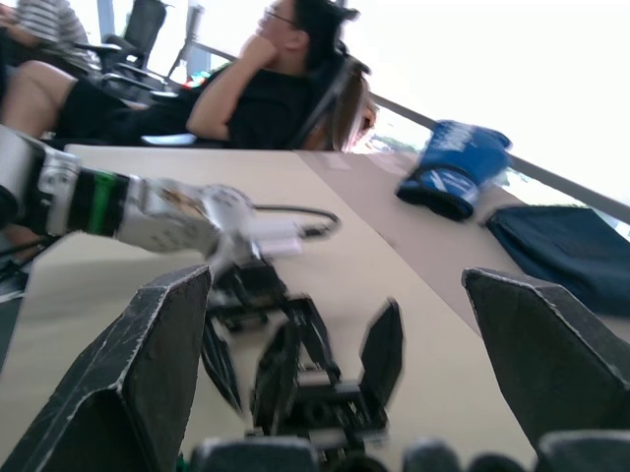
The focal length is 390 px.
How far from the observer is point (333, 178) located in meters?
0.701

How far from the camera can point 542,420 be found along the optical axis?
0.243 ft

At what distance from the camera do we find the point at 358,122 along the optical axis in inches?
45.31

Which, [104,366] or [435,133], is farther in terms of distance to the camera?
[435,133]

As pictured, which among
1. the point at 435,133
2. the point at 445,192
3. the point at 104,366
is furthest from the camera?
the point at 435,133

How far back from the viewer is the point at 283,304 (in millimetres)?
309

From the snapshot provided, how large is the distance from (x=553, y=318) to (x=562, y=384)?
0.038 ft

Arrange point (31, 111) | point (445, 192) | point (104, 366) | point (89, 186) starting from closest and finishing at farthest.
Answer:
point (104, 366) → point (89, 186) → point (445, 192) → point (31, 111)

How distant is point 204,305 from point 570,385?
0.080 m

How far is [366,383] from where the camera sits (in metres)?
0.206

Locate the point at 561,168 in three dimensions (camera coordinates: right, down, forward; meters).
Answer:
(0.535, -0.145, 0.849)

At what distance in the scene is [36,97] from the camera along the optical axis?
3.352 feet

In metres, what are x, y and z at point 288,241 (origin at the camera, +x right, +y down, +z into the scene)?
(-0.025, 0.006, 0.333)

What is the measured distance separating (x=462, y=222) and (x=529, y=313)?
1.948ft

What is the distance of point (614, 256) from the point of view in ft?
1.739

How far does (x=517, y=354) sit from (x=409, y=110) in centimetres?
124.3

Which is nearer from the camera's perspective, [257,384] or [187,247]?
[257,384]

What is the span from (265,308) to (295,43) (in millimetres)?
789

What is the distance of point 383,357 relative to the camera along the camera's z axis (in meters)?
0.195

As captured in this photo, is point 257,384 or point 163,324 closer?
point 163,324

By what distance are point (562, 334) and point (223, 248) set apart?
27.3 cm

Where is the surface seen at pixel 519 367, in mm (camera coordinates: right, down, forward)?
(42, 28, 81)

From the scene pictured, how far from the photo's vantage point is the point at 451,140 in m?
0.725
